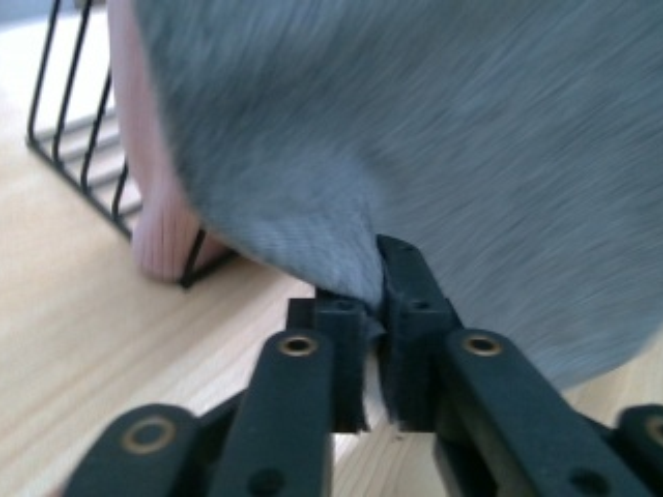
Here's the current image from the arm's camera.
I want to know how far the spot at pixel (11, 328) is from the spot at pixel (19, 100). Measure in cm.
20.0 cm

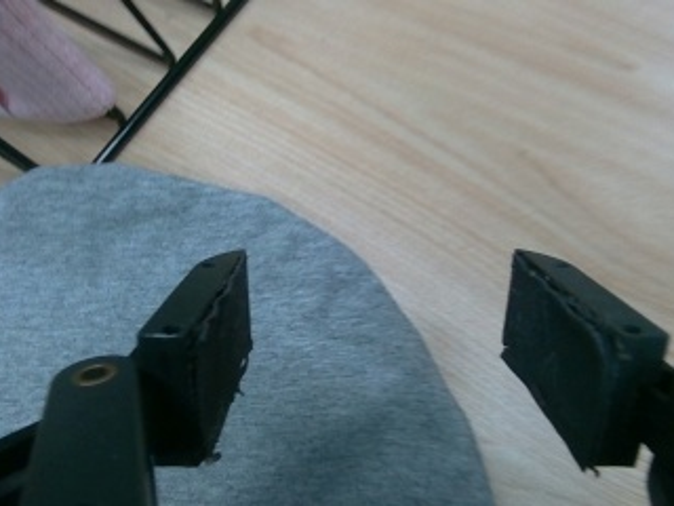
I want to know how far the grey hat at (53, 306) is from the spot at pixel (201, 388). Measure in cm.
10.5 cm

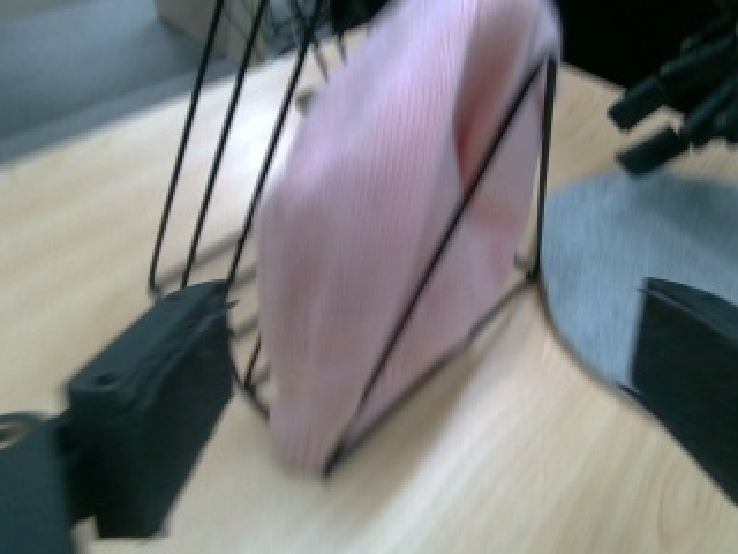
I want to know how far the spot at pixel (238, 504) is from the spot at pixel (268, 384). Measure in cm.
6.1 cm

